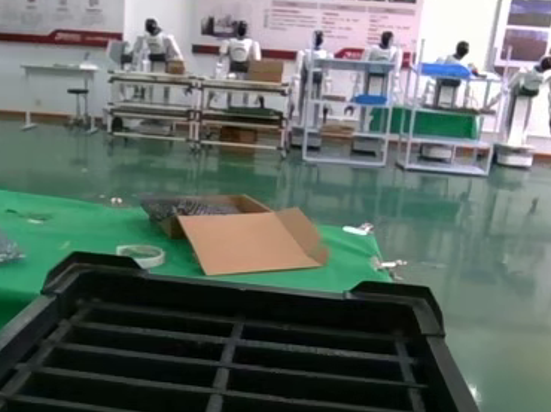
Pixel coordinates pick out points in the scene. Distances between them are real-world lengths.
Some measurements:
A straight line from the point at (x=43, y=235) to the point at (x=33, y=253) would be 10.8 cm long.
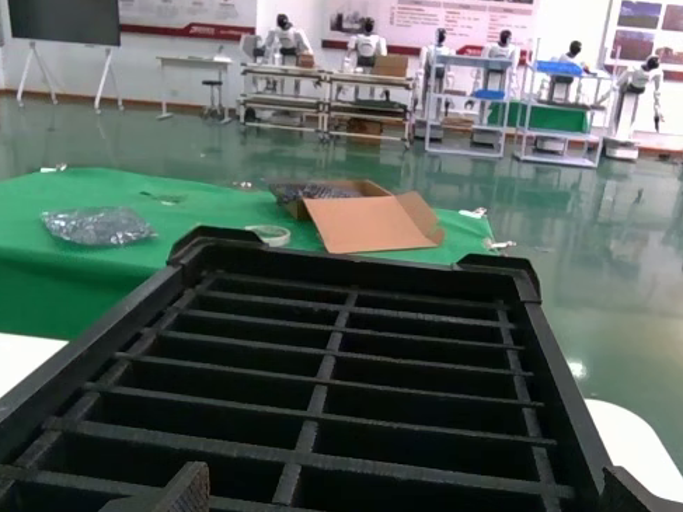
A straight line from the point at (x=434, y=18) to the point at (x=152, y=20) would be 352.5 cm long.
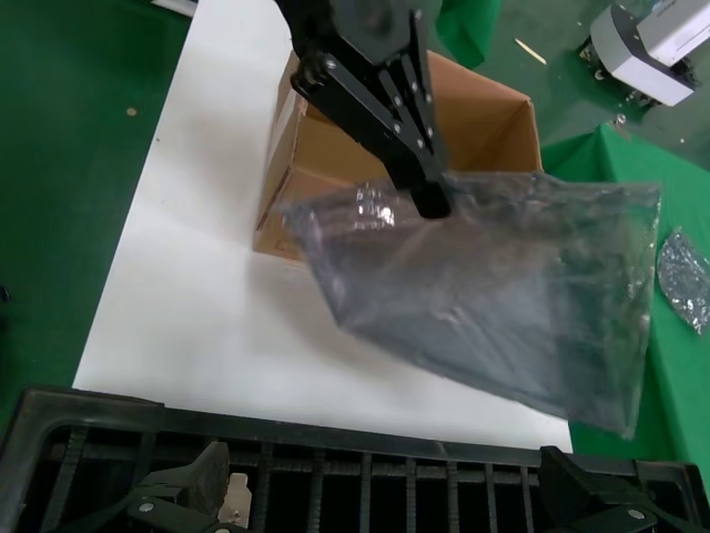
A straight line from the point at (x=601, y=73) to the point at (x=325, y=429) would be 316.8 cm long.
